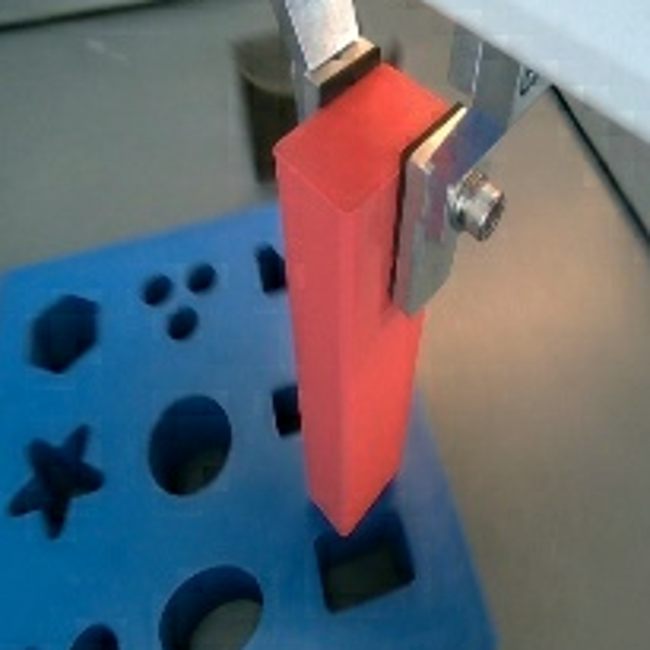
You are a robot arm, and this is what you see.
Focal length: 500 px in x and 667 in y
Q: Can you tell me which is farther away, point (597, 290) or point (610, 125)?
A: point (610, 125)
Q: Give the depth of point (42, 642) relative to the camera. In inches, please.
A: ~8.5 inches
Q: From where this photo was taken, how far away is point (131, 359) in inches?
A: ~11.1 inches
Q: How far from point (42, 642) is point (597, 290) in inches?
A: ~14.9 inches
Q: Tell me how far into the scene point (578, 524) sits, measured from the camera. In inches, please.
A: ~11.2 inches
